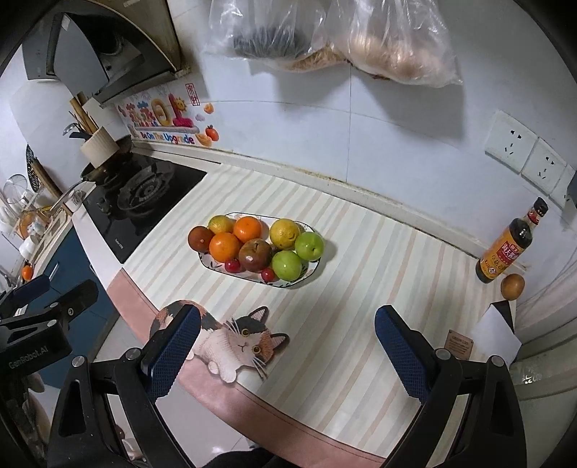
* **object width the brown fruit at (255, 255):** 6.5 cm
